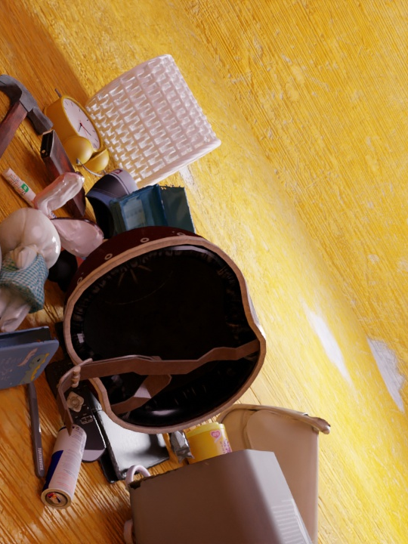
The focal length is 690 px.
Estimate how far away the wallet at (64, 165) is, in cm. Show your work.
Edge pixels: (43, 134), (83, 217)
Actual size ≈ 13.9 cm
Apparent size = √((83 − 43)² + (217 − 134)²) = 92 px
Depth = focal length × actual size / apparent size = 690 × 13.9 / 92 = 104.2 cm
